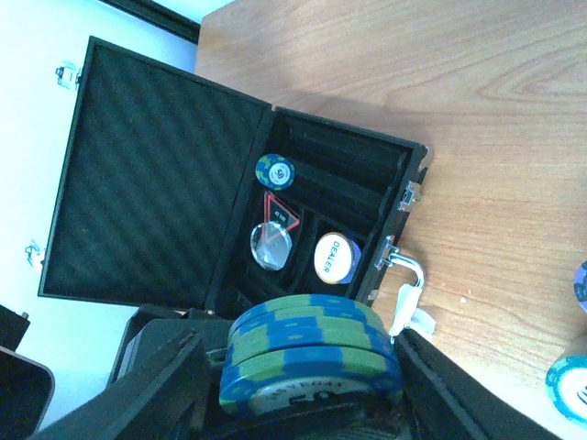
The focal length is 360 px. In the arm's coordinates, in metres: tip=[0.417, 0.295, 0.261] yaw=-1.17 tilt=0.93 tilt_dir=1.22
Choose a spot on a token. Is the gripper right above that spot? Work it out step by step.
Token: at (280, 379)
Going straight down, the gripper lands at: (297, 346)
Gap right in the picture ≈ 0.015 m, ignoring height (the point only appears left of the landing spot because of the viewpoint)
Gap up in the picture ≈ -0.001 m
Picture right, in the arm's axes = (cos(yaw), sin(yaw)) = (cos(-1.17), sin(-1.17)) = (0.390, -0.921)
Picture up, in the arm's axes = (-sin(yaw), cos(yaw)) = (0.921, 0.390)
Move = gap right × picture right + gap up × picture up = 0.015 × (0.390, -0.921) + (-0.001) × (0.921, 0.390) = (0.005, -0.014) m
Goal = tip + move = (0.417, 0.295) + (0.005, -0.014) = (0.422, 0.281) m
Length of the move = √(0.005² + (-0.014)²) = 0.015 m
Lined up (within 0.02 m)? 0.015 < 0.02, so yes
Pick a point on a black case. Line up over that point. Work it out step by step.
Black case: at (160, 202)
Going straight down, the gripper lands at: (297, 346)
Gap right in the picture ≈ -0.349 m
Gap up in the picture ≈ 0.097 m
Picture right, in the arm's axes = (cos(yaw), sin(yaw)) = (cos(-1.17), sin(-1.17)) = (0.390, -0.921)
Picture up, in the arm's axes = (-sin(yaw), cos(yaw)) = (0.921, 0.390)
Move = gap right × picture right + gap up × picture up = -0.349 × (0.390, -0.921) + 0.097 × (0.921, 0.390) = (-0.047, 0.359) m
Goal = tip + move = (0.417, 0.295) + (-0.047, 0.359) = (0.370, 0.654) m
Length of the move = √((-0.047)² + 0.359²) = 0.362 m
Lined up already (within 0.02 m)? 0.362 ≥ 0.02, so no
